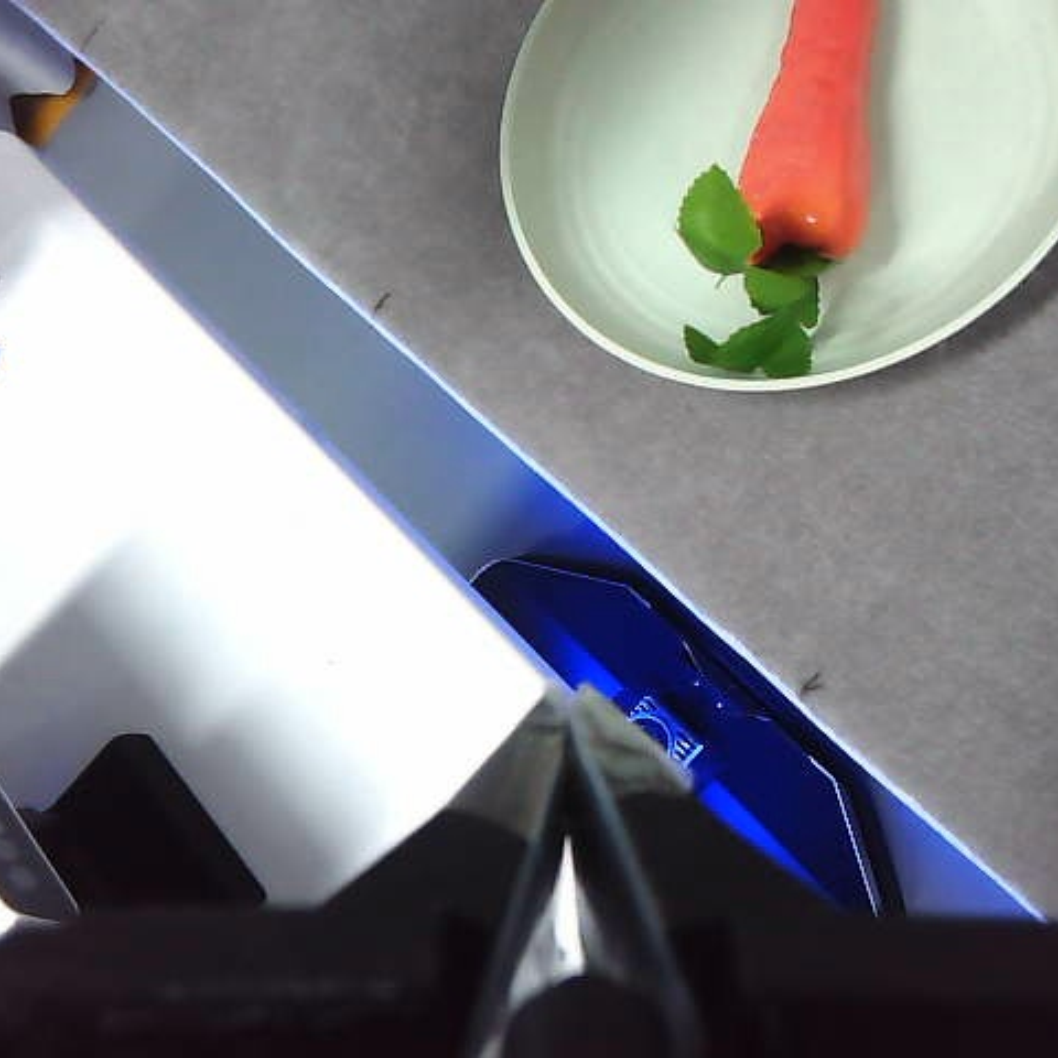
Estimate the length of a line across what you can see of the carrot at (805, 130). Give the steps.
Real span ≈ 3.6 cm
Endpoints: (754, 128), (867, 133)
Apparent span = √((867 - 754)² + (133 - 128)²) = 113 px
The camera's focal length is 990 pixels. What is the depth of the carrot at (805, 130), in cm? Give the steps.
Distance = focal length · real span / apparent span = 990 · 3.6 / 113 = 31.5 cm
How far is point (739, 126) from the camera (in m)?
0.35
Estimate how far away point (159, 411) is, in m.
0.43
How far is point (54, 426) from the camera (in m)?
0.44
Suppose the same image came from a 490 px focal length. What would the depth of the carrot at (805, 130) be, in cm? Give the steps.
Distance = focal length · real span / apparent span = 490 · 3.6 / 113 = 15.6 cm
